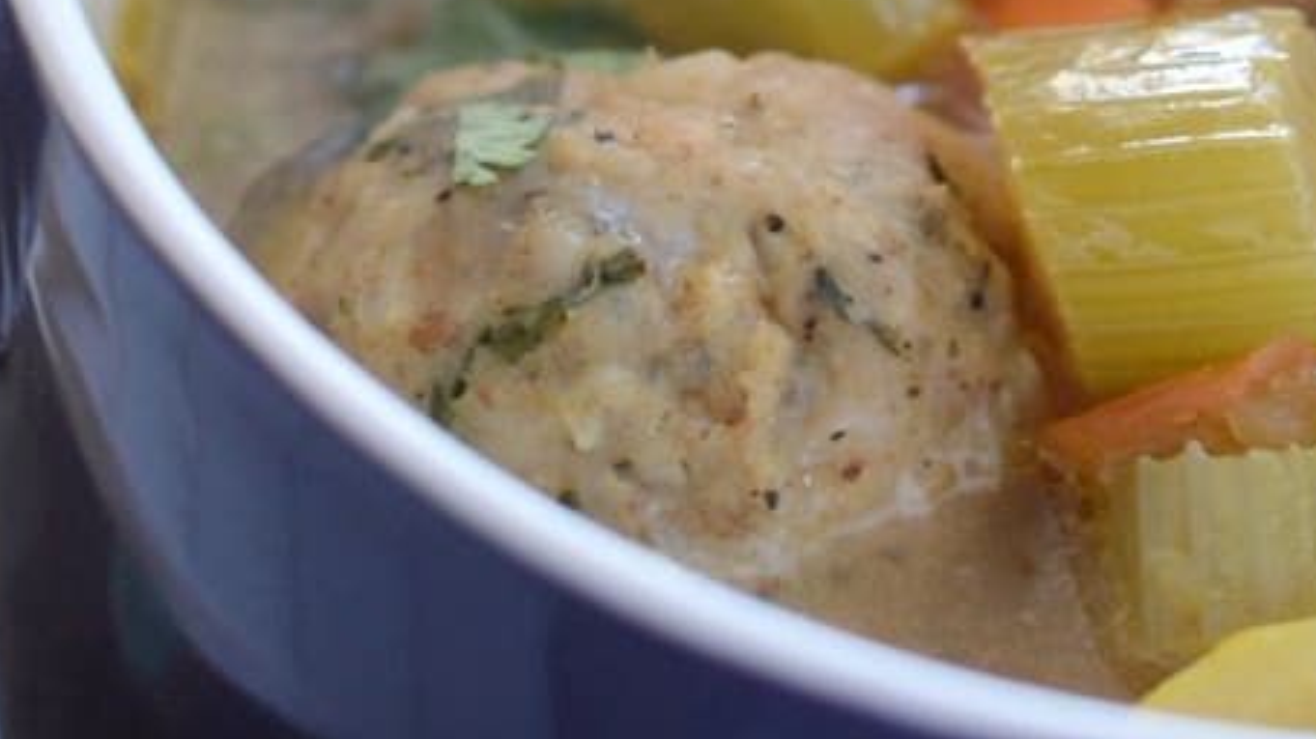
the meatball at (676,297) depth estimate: 23.6 cm
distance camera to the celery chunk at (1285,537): 23.3 cm
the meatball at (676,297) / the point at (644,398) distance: 0.5 cm
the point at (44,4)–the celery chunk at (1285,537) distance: 6.2 cm
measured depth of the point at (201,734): 22.3 cm
